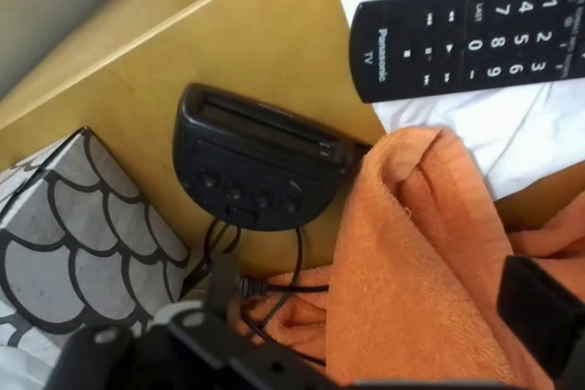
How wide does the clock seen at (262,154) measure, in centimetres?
approximately 9.3 centimetres
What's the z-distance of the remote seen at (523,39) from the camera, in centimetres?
approximately 23.2 centimetres
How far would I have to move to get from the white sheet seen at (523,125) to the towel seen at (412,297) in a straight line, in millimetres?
approximately 111 millimetres
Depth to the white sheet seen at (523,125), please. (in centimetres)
approximately 26.1 centimetres
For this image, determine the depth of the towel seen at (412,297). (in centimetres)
approximately 26.6 centimetres
